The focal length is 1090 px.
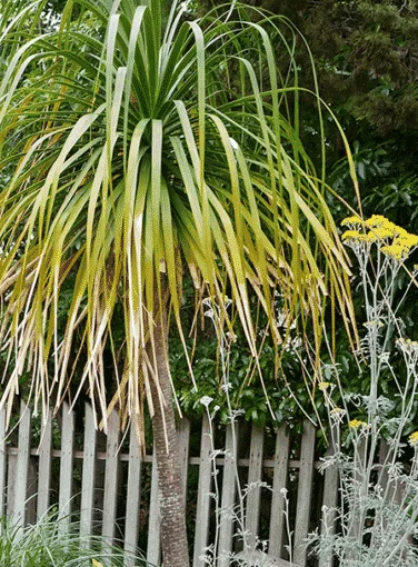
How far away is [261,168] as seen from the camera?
10.9 feet

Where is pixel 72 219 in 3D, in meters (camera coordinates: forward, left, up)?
(2.69, 0.33, 0.16)

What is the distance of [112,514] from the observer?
22.3ft

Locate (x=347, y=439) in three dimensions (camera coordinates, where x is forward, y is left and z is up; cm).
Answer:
(381, -48, -55)

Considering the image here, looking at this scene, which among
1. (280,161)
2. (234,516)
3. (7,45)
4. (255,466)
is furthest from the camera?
(255,466)

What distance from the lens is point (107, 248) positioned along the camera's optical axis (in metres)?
2.70

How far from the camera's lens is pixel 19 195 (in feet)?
9.94

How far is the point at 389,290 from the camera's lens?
3794 millimetres

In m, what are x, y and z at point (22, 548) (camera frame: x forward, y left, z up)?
(4.27, 0.74, -1.05)

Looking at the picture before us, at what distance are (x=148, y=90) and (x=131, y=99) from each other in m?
0.15

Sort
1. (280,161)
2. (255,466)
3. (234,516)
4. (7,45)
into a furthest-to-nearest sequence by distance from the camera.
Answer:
(255,466) → (234,516) → (7,45) → (280,161)

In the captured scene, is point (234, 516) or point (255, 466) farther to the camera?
point (255, 466)

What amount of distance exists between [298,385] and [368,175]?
1.33 metres

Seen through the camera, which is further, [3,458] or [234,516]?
[3,458]

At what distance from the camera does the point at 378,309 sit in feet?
12.1

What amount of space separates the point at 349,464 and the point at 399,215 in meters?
2.96

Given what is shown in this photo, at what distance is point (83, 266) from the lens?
2.77 meters

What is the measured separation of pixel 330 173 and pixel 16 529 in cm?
301

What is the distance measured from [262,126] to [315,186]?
1.10 ft

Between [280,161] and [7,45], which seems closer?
[280,161]

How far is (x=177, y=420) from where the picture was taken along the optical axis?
6854 mm

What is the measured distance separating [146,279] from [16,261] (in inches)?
27.7

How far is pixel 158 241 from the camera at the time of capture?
2.75m
